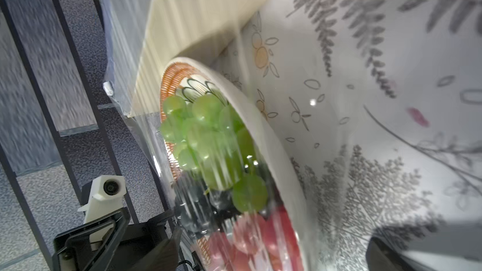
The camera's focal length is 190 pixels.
For the fingertips to be even with the plastic wrap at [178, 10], the arm must advance 49 millimeters.
For the TCP to aim directly at the plastic wrap, the required in-plane correction is 46 millimeters left and 98 millimeters up.
